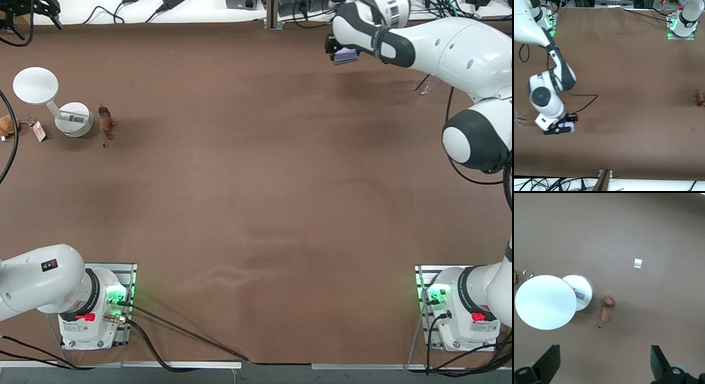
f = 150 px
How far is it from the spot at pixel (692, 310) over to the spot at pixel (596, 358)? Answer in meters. ~0.381 meters
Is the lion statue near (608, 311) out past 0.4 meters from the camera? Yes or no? yes
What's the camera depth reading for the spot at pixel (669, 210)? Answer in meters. ~0.498 meters
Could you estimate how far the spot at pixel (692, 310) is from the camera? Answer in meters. ~0.534 meters
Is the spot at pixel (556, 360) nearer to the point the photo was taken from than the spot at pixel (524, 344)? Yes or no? yes
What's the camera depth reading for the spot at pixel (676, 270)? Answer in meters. ~0.519 meters
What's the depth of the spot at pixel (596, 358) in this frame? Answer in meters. ~0.553 meters
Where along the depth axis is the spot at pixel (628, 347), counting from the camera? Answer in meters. ~0.548 meters
